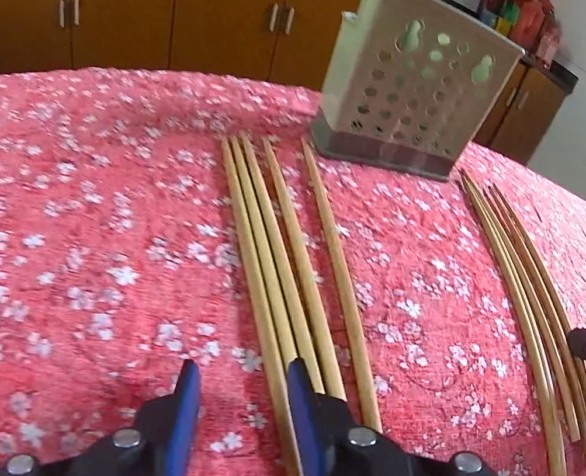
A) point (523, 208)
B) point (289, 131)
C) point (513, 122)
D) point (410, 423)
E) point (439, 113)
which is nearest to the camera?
point (410, 423)

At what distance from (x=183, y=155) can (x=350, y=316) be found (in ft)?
0.486

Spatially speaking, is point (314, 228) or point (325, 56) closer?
point (314, 228)

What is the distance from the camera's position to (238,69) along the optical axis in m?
1.234

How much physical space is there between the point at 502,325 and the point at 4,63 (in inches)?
63.42

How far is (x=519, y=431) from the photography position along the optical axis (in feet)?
0.478

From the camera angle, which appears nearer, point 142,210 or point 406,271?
point 142,210

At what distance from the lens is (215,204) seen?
19.8cm

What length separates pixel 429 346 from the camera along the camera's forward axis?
16.8cm

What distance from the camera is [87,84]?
273 millimetres

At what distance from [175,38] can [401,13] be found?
3.857ft

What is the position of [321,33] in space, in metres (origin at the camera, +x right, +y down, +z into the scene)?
(0.127, -0.758, 1.174)

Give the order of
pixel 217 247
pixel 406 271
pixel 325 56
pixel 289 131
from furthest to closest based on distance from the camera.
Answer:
1. pixel 325 56
2. pixel 289 131
3. pixel 406 271
4. pixel 217 247

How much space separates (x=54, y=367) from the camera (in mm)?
110

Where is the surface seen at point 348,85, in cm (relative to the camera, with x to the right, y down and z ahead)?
(4.0, -10.4, 22.8)

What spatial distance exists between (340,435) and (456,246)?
19.5 cm

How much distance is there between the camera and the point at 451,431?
0.137 m

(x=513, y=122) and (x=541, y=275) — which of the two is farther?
(x=513, y=122)

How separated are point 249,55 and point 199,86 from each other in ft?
3.432

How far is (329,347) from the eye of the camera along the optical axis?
0.484 feet

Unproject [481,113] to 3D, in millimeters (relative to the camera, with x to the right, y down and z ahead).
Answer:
(153, -103, 248)

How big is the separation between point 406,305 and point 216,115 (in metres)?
0.199

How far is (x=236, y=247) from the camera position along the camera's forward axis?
0.179m
